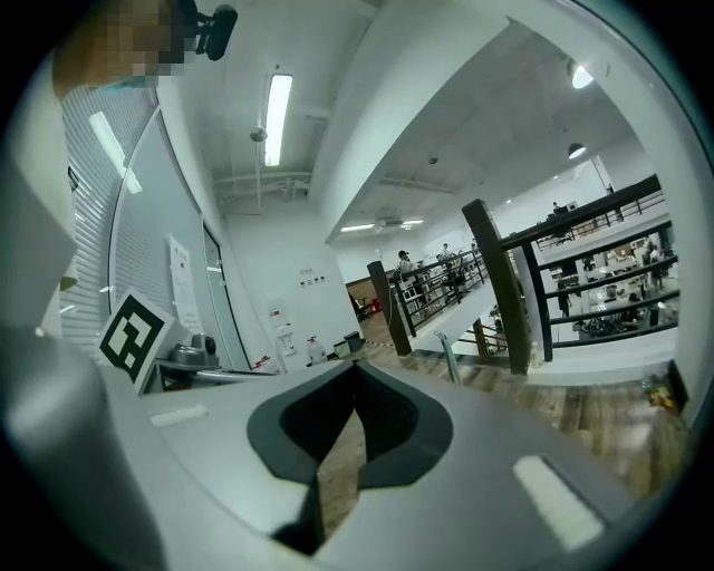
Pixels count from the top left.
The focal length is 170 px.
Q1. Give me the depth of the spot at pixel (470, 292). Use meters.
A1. around 3.29 m

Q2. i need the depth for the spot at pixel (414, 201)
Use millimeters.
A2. around 5640 mm

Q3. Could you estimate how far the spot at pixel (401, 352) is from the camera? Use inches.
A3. around 82 in

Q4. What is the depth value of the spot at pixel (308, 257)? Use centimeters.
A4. around 320 cm

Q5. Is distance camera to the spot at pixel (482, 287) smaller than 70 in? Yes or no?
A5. no

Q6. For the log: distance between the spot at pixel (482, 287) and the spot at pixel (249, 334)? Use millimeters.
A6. around 4726 mm

